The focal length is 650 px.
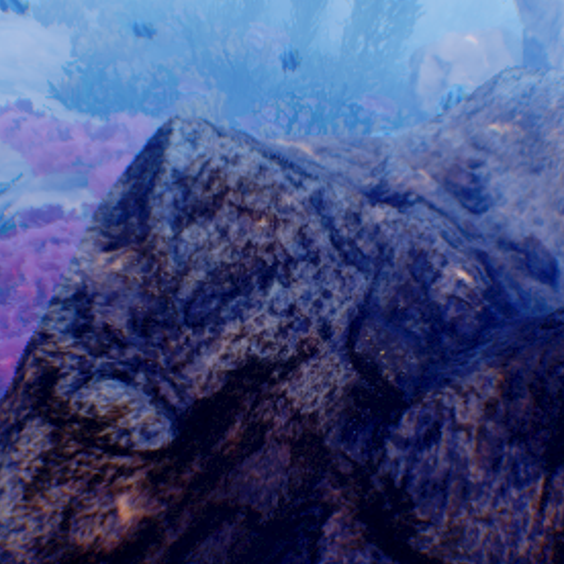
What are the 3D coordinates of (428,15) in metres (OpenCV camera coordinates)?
(7.22, -13.03, 33.36)

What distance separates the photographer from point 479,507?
2.87 m

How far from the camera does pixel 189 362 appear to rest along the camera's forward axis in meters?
2.90

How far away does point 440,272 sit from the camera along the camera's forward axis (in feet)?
12.6

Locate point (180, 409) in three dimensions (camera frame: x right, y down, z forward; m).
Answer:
(-0.42, 0.54, 2.68)

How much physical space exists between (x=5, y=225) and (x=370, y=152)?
19.6 feet

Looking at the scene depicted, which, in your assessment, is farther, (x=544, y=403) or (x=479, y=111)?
(x=479, y=111)

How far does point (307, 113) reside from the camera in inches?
557

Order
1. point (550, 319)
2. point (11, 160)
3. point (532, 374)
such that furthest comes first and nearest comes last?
point (11, 160)
point (550, 319)
point (532, 374)

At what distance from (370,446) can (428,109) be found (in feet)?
45.7

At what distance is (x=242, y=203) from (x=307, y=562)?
1.75 m

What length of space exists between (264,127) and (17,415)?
1146 cm

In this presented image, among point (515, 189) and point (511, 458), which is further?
point (515, 189)

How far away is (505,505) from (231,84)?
46.6ft

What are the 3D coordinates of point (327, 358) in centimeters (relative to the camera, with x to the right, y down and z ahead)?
(23, 39, 322)

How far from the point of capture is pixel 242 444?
3028mm

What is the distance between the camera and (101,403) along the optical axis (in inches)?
102

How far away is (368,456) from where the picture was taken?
3162mm

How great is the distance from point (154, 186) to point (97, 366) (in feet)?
3.38

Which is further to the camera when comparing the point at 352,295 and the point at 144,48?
the point at 144,48

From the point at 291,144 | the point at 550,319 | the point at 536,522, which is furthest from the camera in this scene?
the point at 291,144

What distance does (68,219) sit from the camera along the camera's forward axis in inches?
357

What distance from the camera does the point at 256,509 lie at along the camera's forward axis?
125 inches
